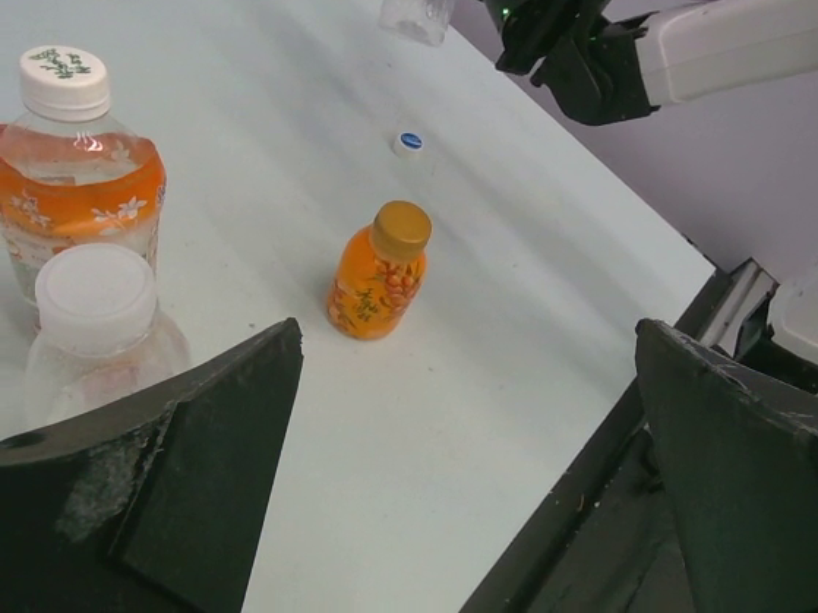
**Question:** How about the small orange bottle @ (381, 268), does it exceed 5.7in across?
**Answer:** No.

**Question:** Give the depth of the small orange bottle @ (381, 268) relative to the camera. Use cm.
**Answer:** 40.3

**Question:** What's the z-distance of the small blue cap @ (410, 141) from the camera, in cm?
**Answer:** 61.8

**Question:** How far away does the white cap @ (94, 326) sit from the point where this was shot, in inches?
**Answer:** 6.8

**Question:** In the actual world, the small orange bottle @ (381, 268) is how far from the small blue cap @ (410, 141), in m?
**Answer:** 0.254

